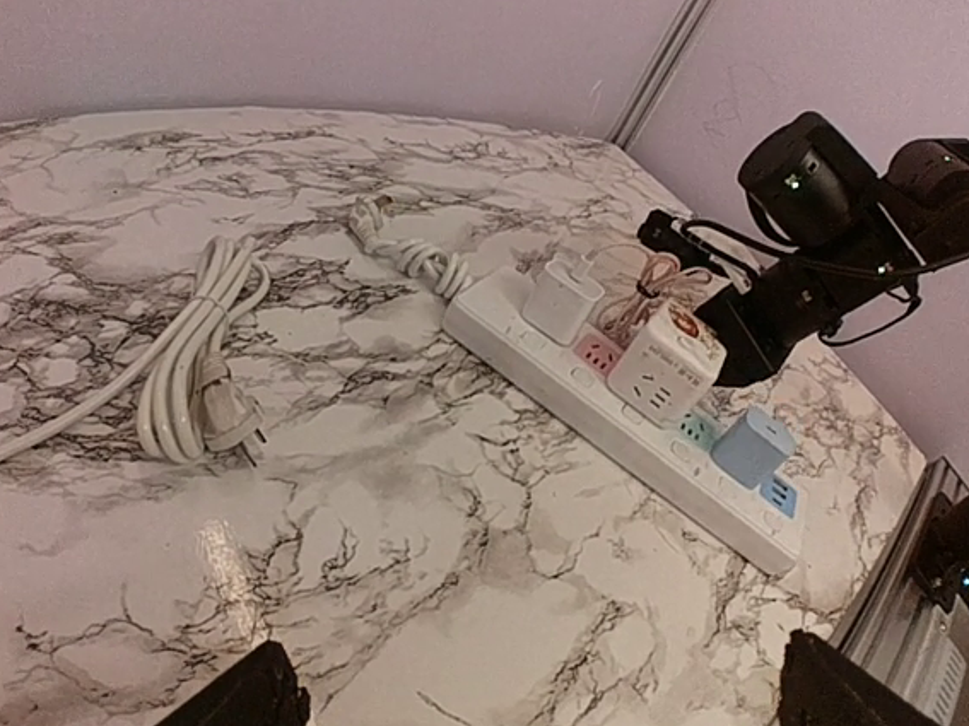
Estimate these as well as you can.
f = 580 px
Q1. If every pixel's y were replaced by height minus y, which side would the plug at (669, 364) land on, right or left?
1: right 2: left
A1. 1

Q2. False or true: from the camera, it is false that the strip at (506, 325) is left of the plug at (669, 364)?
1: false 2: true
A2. 1

